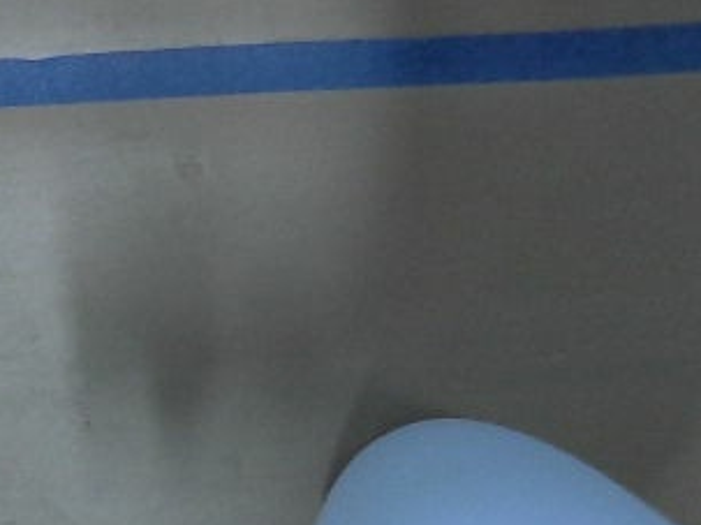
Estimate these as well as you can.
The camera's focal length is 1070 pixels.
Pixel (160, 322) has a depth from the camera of 23 cm.
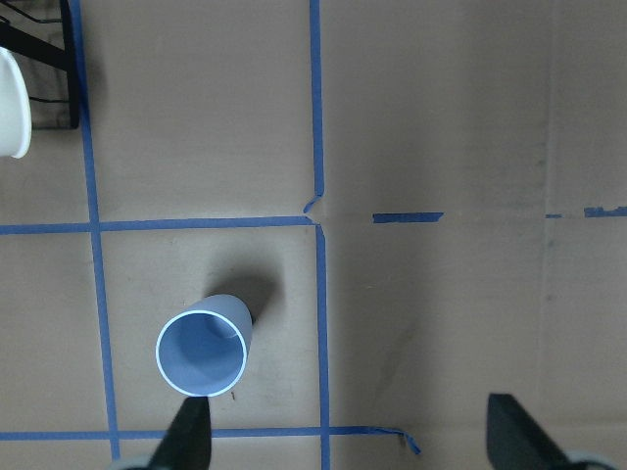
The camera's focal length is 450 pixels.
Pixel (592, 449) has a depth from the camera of 51 cm.
